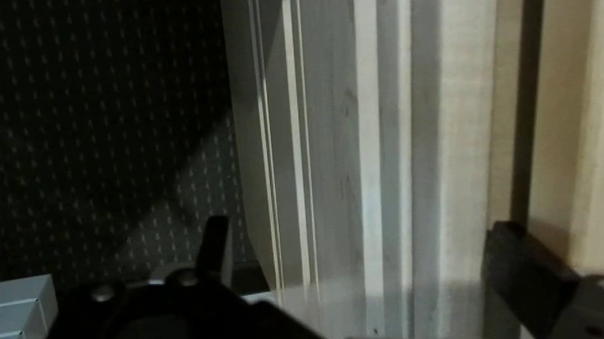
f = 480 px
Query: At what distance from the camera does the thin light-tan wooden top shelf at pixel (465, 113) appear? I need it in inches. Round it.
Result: 6 inches.
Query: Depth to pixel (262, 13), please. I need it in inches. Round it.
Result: 17 inches.
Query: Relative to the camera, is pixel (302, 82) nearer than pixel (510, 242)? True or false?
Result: False.
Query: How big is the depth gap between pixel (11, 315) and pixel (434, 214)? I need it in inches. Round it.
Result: 16 inches.
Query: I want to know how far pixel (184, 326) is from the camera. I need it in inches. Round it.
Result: 4 inches.
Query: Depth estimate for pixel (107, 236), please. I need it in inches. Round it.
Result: 34 inches.
